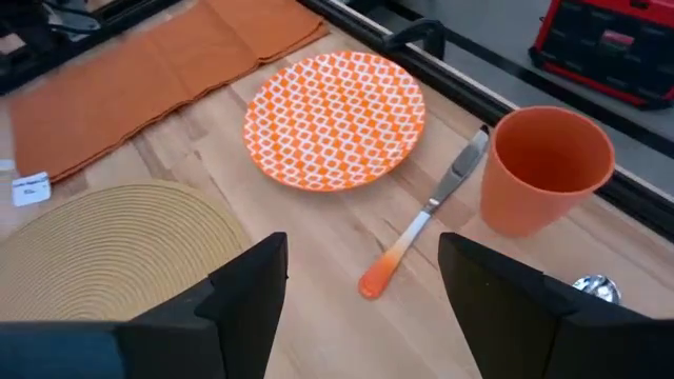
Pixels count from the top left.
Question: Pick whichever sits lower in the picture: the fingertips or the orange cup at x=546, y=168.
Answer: the fingertips

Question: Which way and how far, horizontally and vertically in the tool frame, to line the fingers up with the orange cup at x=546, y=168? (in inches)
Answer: right by 6.6 and down by 1.1

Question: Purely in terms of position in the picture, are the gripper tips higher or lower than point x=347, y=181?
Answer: lower

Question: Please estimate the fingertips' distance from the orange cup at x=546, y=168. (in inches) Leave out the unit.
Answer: 9.8

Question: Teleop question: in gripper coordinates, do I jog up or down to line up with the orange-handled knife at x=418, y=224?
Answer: down

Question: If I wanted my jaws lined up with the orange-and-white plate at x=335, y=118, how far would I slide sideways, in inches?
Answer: left by 0.4

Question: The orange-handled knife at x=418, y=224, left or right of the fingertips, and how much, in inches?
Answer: right by 2.7

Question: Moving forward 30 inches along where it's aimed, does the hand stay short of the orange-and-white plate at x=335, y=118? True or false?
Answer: false

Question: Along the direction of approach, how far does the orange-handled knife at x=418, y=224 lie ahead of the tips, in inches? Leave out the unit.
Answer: 8.0

